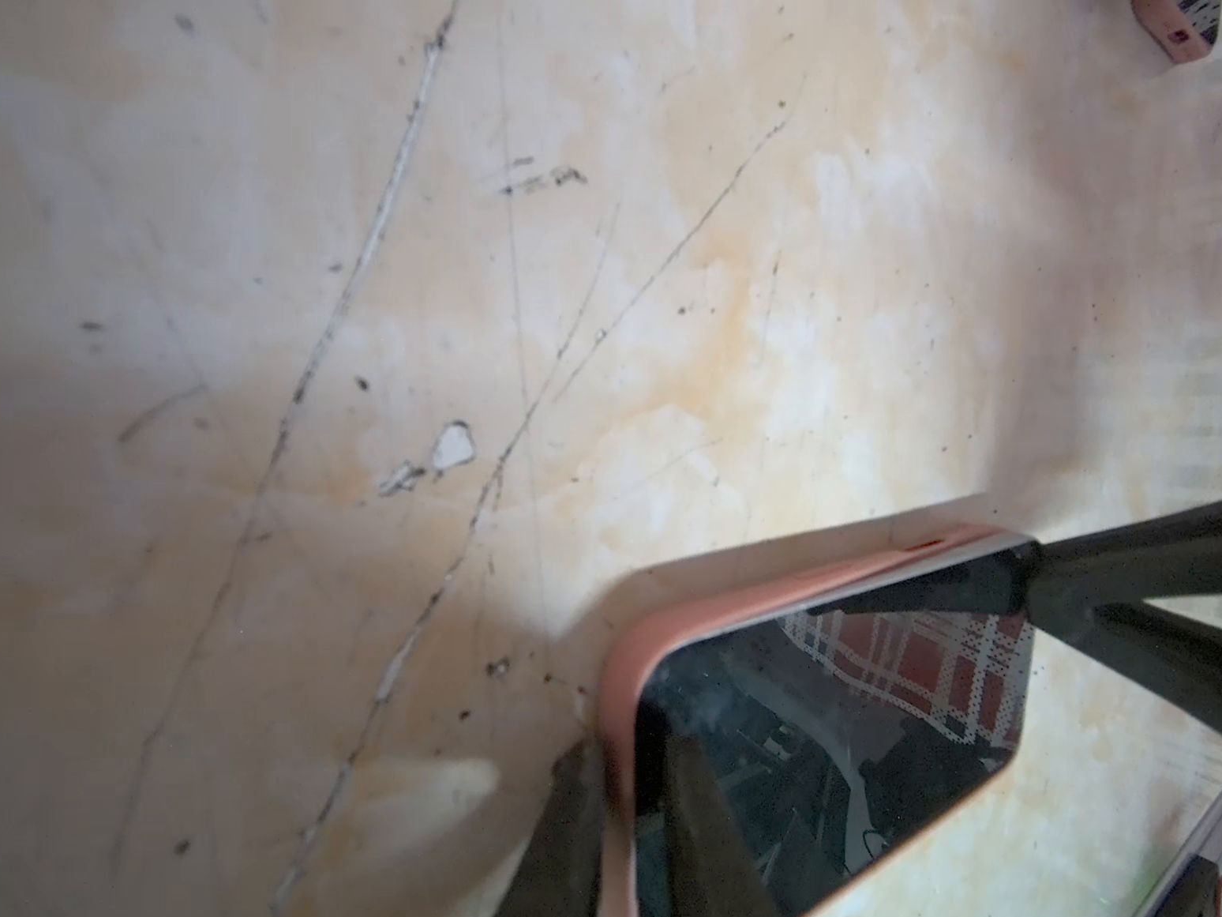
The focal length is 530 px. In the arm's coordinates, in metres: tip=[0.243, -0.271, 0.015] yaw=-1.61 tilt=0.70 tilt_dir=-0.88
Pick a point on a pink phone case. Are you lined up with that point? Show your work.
Pink phone case: at (686, 623)
Going straight down, the gripper lands at: (626, 778)
Error right in the image ~ 0.012 m
Error up in the image ~ 0.024 m
Image right, in the arm's axes = (cos(yaw), sin(yaw)) = (cos(-1.61), sin(-1.61)) = (-0.039, -0.999)
Image up, in the arm's axes = (-sin(yaw), cos(yaw)) = (0.999, -0.039)
Move = error right * image right + error up * image up = 0.012 * (-0.039, -0.999) + 0.024 * (0.999, -0.039) = (0.024, -0.013) m
Target = tip + move = (0.243, -0.271) + (0.024, -0.013) = (0.267, -0.284) m
Length of the move = sqrt(0.024**2 + (-0.013)**2) = 0.027 m
Lined up (within 0.02 m)? 0.027 >= 0.02, so no
